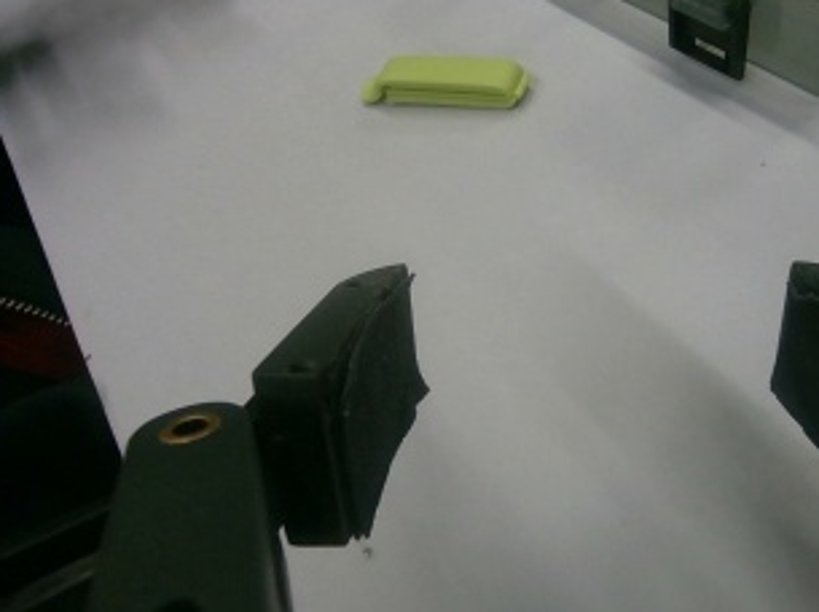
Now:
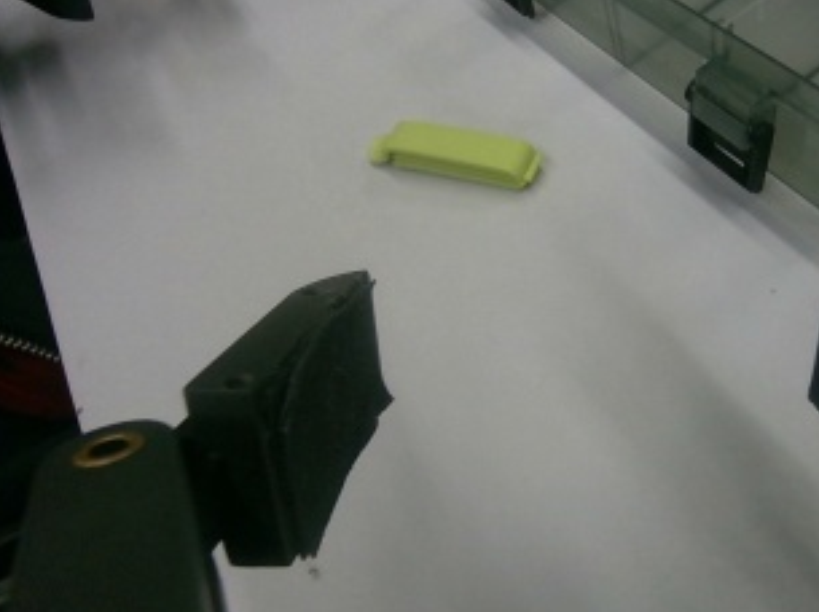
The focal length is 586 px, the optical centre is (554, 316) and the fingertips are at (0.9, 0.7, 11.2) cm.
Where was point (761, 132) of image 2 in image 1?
[738, 9]
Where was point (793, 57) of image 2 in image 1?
out of view
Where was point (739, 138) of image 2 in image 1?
[717, 16]
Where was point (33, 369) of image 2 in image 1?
[35, 329]
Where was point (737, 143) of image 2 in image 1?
[715, 24]
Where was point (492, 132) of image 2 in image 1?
[479, 56]
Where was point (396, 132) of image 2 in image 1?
[387, 69]
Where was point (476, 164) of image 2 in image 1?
[466, 85]
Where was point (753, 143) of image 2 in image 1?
[730, 21]
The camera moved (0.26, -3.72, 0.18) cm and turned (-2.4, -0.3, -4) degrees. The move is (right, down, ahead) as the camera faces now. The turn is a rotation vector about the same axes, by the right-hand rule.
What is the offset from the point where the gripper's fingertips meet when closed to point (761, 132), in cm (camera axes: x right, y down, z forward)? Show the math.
Match in image 1: (738, 9)
Lens distortion: small
Without the rotation = (738, 9) rotated by (2.4, 0.3, 4) degrees = (768, -9)
Disparity in y = -9 - 132 = -141 px
Pixels from centre = -9 - 316 = -325 px
Depth = (focal length * move down - pixels from centre * move ahead) / disparity = (586 * (-3.72) - (-325) * 0.18) / (-141) = (-2179.92 - (-58.5)) / (-141) = -2121.42 / (-141) = 15.0 cm
Right of the camera = (x - centre x) * depth / focal length = (761 - 554) * 15.0 / 586 = 5.3 cm
Down from the camera = (y - centre y) * depth / focal length = (132 - 316) * 15.0 / 586 = -4.7 cm
From the fingertips = (right, down, depth) - fingertips = (5.3, -4.7, 15.0) - (0.9, 0.7, 11.2) = (4.4, -5.4, 3.8) cm
Is that point where the fingertips would close? no
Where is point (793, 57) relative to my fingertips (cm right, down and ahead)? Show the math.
Match in image 1: out of view, so can't triangulate
Estimated depth ≈ 17.3 cm
Right of the camera = (x - centre x) * depth / focal length = (793 - 554) * 17.3 / 586 = 7.1 cm
Down from the camera = (y - centre y) * depth / focal length = (57 - 316) * 17.3 / 586 = -7.6 cm
From the fingertips = (right, down, depth) - fingertips = (7.1, -7.6, 17.3) - (0.9, 0.7, 11.2) = (6.2, -8.3, 6.1) cm
Is that point where the fingertips would close? no
